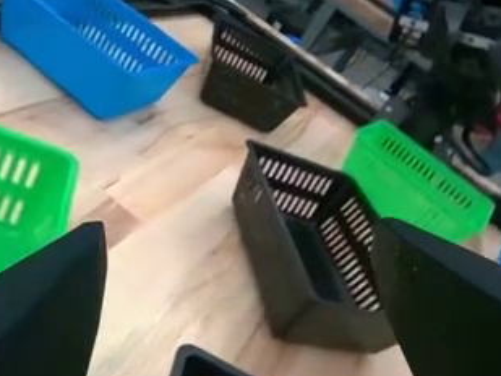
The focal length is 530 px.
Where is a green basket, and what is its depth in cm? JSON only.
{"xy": [419, 193], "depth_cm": 51.7}
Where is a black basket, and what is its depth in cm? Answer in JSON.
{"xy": [253, 83], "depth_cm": 51.5}
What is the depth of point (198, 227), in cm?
38.4
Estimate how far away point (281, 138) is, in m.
0.586
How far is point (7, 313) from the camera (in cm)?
6.7
